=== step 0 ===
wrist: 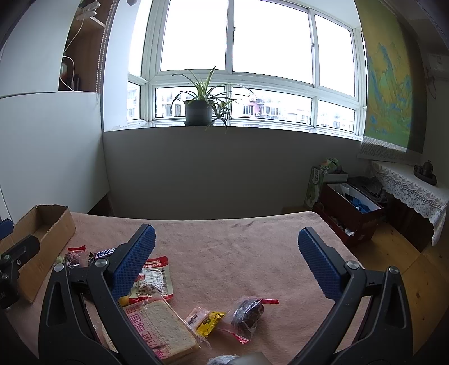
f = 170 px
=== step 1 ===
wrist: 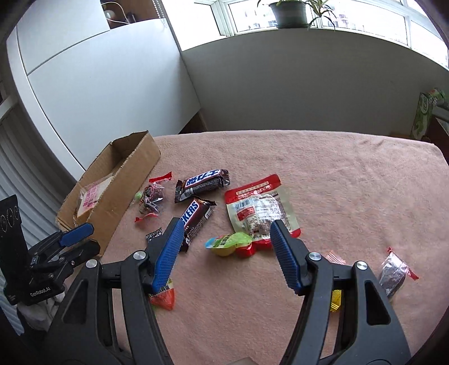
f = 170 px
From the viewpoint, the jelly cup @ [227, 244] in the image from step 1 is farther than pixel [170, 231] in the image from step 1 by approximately 7.2 cm.
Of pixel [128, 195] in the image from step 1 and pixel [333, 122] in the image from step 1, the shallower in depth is pixel [128, 195] in the image from step 1.
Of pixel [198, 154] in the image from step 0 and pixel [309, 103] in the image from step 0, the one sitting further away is pixel [309, 103] in the image from step 0.
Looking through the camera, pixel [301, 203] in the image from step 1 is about 19.6 cm away.
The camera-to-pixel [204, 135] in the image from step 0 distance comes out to 75.8 cm.
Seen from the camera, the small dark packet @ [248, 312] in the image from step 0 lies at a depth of 15.8 cm.
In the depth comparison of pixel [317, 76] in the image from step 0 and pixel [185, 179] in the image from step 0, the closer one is pixel [185, 179] in the image from step 0.
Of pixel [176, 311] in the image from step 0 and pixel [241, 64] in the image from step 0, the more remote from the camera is pixel [241, 64] in the image from step 0.
